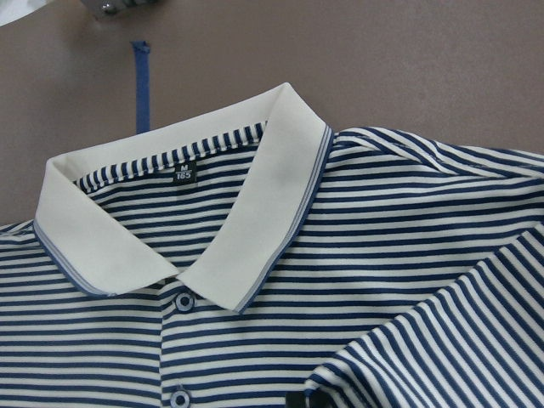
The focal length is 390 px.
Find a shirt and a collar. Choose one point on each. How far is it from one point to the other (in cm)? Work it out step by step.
Shirt: pixel (242, 254), depth: about 21.3 cm
Collar: pixel (100, 257), depth: about 22.8 cm
Difference in the image plane: about 8.3 cm
Depth difference = 22.8 - 21.3 = 1.5 cm
Straight-line distance = sqrt(difference in the image plane^2 + depth difference^2) = sqrt(8.3^2 + 1.5^2) = 8.4 cm
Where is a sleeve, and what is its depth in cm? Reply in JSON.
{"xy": [467, 348], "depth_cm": 18.0}
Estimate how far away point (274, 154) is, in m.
0.223
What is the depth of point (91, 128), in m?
0.272
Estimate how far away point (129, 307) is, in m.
0.228
